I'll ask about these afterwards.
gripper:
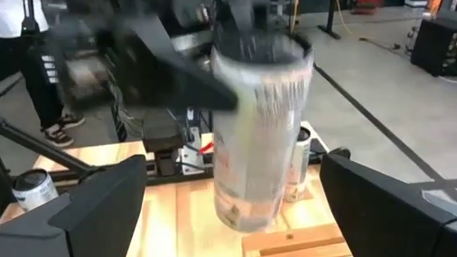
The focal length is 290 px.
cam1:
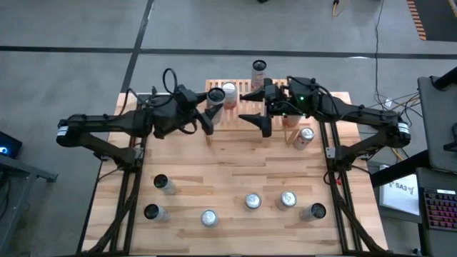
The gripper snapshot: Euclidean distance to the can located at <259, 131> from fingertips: 6 centimeters
